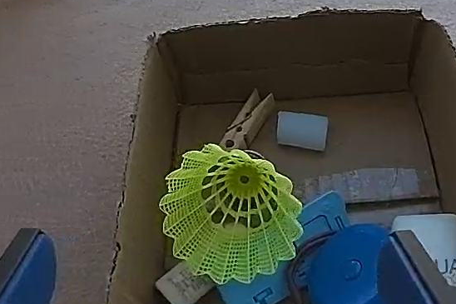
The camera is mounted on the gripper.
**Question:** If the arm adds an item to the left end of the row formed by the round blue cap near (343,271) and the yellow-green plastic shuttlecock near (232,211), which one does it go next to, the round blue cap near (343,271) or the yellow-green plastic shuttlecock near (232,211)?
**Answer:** the yellow-green plastic shuttlecock

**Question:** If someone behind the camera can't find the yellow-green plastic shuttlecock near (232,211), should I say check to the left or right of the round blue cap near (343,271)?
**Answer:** left

